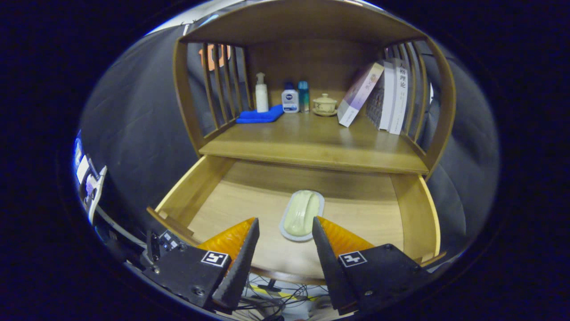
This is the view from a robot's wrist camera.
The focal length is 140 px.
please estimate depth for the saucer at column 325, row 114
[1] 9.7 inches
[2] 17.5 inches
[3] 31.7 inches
2

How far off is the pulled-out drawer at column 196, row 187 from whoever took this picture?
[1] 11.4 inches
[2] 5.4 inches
1

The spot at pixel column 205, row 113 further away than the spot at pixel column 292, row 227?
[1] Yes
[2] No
1

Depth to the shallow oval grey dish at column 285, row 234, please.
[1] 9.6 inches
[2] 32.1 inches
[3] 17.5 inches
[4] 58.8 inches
1

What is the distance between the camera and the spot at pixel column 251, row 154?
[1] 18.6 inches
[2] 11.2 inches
2

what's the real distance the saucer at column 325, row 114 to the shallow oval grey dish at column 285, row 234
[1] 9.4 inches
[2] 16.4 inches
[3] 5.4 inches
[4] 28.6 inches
2

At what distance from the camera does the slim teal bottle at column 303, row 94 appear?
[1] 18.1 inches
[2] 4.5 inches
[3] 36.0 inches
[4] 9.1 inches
1

